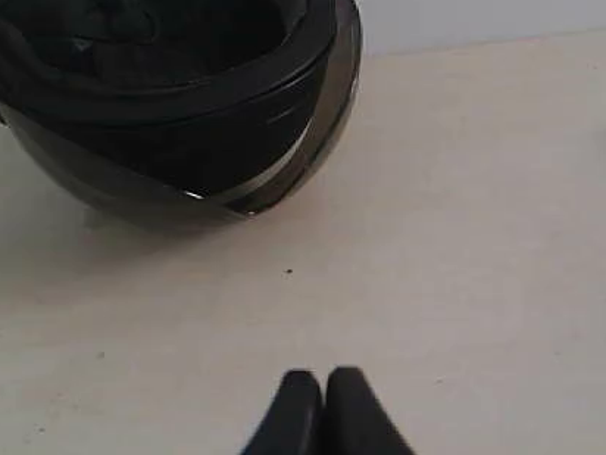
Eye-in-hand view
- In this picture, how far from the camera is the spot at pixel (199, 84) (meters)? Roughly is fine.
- roughly 0.38 m
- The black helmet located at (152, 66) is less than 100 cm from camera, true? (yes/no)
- yes
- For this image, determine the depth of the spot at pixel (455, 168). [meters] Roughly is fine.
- roughly 0.50 m
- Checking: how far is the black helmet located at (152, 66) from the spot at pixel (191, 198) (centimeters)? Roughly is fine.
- roughly 18 cm
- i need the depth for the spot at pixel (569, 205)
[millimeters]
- roughly 452 mm
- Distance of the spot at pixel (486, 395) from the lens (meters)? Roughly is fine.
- roughly 0.34 m
